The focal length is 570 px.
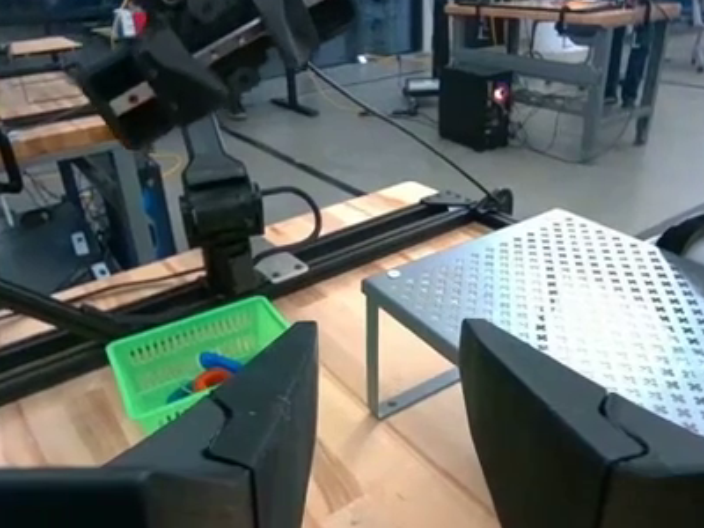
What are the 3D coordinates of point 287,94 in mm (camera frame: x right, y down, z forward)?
(-524, -1380, 4654)

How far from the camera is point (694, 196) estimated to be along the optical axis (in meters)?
2.883

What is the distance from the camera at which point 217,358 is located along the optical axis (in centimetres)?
50.4

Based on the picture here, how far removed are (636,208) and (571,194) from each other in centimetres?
31.5

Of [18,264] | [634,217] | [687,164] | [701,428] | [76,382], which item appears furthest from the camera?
[687,164]

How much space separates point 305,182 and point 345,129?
1.037m

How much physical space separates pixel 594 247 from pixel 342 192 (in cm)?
265.0

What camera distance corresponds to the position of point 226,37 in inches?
14.42

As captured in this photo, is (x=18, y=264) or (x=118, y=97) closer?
(x=118, y=97)

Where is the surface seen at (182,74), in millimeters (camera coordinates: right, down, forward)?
(-99, -110, 331)

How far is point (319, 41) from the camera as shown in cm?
38.7

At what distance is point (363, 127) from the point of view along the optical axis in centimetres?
410.5

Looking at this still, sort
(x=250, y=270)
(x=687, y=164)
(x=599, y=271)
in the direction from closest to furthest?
(x=599, y=271) < (x=250, y=270) < (x=687, y=164)

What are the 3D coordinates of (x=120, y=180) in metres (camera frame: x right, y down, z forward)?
(-0.636, -0.230, 1.566)

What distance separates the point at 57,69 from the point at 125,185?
2.324ft

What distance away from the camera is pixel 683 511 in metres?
0.050

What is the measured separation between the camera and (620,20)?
296.1cm

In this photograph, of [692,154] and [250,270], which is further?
[692,154]

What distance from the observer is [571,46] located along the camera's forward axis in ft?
11.513

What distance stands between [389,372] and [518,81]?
3380 millimetres

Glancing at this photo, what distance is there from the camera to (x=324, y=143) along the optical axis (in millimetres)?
3824

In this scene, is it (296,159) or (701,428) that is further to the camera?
(296,159)

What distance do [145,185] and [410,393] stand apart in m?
1.548
